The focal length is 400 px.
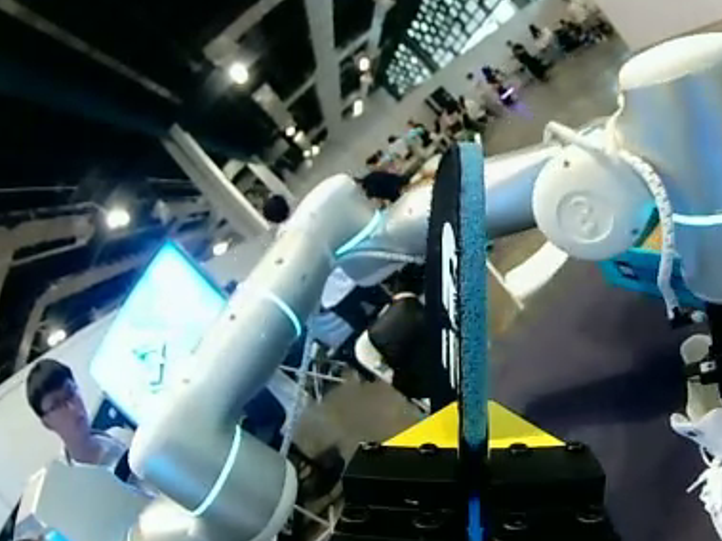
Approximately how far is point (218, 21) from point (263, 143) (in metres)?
2.937

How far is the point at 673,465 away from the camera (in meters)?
0.381

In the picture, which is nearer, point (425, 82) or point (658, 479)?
point (658, 479)

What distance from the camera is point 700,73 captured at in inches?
5.74

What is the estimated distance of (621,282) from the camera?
71.7 centimetres

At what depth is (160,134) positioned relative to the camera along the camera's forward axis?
19.798 ft

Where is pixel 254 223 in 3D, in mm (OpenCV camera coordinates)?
(-1906, -784, 6873)

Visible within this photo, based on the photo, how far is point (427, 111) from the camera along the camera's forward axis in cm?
736.9

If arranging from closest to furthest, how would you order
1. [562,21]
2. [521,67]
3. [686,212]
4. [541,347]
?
[686,212], [541,347], [562,21], [521,67]

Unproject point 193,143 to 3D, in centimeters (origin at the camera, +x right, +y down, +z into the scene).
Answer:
(-311.4, -213.7, 649.6)

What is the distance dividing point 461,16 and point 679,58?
8258 mm

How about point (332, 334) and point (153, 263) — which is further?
point (332, 334)

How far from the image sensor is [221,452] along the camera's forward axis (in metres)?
0.365

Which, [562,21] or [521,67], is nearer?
[562,21]

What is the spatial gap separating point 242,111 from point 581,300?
303.81 inches

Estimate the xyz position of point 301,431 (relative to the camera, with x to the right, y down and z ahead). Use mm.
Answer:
(-733, 1746, 4180)

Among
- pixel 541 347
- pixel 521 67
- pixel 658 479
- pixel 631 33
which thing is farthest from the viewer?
pixel 521 67

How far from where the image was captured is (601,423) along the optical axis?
0.553m

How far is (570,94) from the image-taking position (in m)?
4.892

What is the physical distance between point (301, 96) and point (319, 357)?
5.433 meters

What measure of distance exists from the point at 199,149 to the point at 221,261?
2.098 m

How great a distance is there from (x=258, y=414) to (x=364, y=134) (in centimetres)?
604.1

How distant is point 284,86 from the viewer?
7389mm
